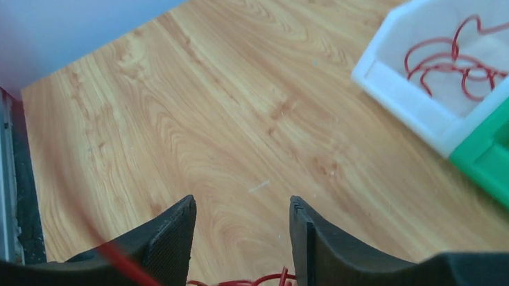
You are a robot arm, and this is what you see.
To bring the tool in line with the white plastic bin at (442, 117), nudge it right.
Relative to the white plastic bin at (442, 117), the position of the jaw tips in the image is lower.
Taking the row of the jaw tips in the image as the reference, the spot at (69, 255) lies below it.
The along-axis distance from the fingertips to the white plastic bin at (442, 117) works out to 0.098 m.
